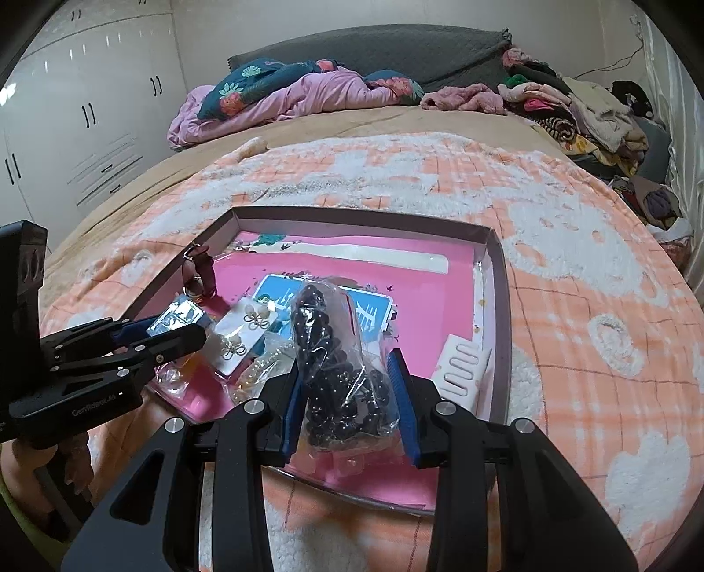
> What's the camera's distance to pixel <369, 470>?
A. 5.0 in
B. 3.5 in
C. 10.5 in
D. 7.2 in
A.
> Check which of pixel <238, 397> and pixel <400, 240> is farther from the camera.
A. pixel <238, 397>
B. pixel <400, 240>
B.
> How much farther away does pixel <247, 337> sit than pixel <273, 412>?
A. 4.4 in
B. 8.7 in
A.
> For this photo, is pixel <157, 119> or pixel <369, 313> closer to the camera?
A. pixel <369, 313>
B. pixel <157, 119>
A.
